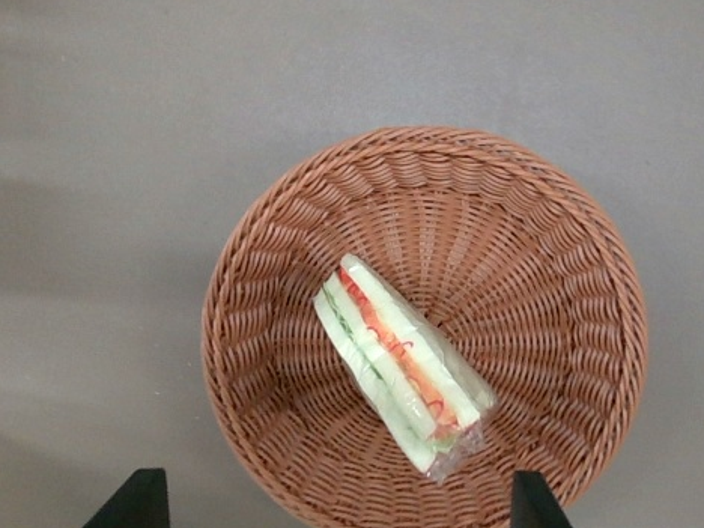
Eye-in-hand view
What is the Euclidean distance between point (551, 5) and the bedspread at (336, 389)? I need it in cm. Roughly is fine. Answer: No bedspread visible
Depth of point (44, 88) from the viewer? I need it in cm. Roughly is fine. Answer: 44 cm
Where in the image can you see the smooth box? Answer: Not in frame
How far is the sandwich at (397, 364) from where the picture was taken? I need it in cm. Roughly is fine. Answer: 34 cm
